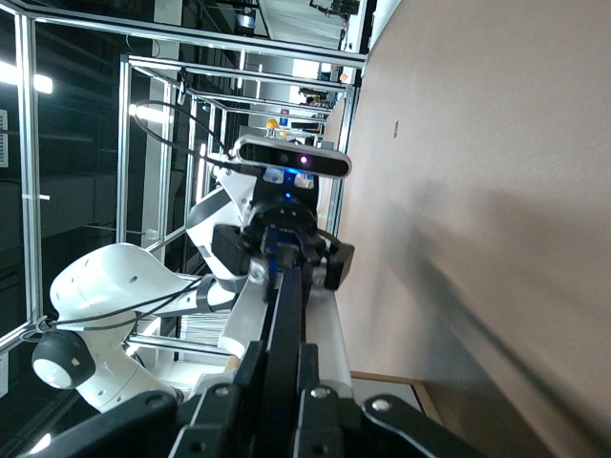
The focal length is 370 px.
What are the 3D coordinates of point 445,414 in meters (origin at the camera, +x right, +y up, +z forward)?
(0.122, -0.164, 0.325)

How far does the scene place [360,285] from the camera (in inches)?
31.60

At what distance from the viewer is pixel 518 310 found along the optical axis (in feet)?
0.788

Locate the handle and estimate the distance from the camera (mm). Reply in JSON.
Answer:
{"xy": [284, 316], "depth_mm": 174}

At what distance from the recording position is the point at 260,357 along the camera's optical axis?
0.147 metres

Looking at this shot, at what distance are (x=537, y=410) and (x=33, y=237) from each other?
159.7 centimetres

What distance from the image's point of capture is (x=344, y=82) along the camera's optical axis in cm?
185.5

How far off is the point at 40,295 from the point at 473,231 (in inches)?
60.08

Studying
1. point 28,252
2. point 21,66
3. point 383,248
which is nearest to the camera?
point 383,248

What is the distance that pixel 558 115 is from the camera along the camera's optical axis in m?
0.228

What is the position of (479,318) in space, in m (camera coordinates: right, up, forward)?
(0.135, -0.069, 0.289)

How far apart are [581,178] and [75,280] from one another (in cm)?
65.2

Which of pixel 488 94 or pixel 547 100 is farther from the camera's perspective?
pixel 488 94

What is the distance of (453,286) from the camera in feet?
1.122

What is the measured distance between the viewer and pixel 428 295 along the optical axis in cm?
40.5

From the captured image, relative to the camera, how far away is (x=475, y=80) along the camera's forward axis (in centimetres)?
35.4

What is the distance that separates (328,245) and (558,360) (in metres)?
0.187

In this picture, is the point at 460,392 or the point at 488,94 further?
the point at 488,94
